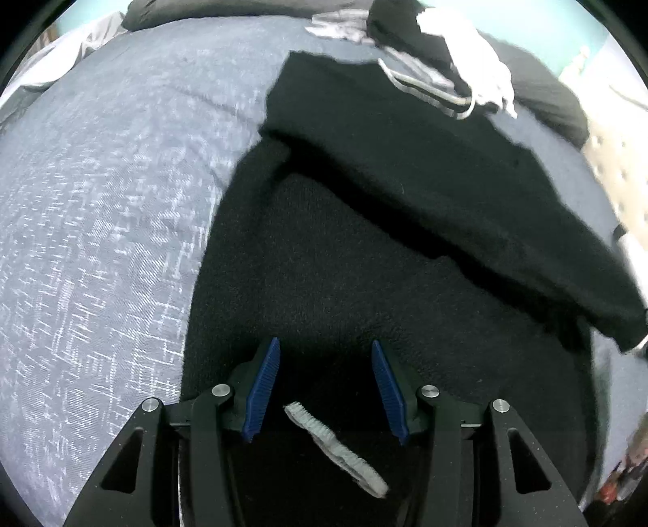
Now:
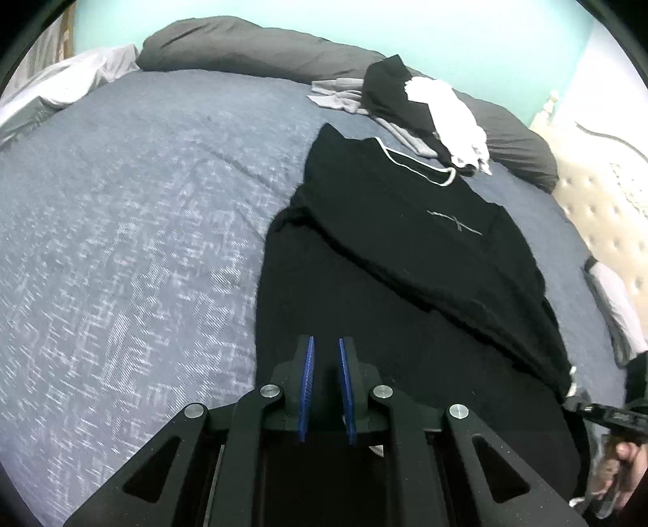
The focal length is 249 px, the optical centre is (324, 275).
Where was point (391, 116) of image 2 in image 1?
[400, 45]
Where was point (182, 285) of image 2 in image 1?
[121, 238]
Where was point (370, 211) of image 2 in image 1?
[359, 132]
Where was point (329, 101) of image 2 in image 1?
[328, 31]
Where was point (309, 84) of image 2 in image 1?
[308, 18]
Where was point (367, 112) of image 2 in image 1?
[373, 42]
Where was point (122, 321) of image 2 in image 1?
[67, 286]
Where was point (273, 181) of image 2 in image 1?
[239, 107]
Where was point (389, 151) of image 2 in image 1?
[394, 74]
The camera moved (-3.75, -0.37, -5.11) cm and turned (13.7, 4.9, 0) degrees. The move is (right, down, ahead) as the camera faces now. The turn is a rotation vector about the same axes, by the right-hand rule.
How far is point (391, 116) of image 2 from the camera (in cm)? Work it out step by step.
Match in image 1: (400, 45)
Lens distortion: too large to triangulate
Estimated depth ≈ 52.7 cm
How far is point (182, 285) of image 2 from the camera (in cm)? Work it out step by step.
Match in image 1: (121, 238)
Lens distortion: too large to triangulate
Estimated depth ≈ 16.2 cm
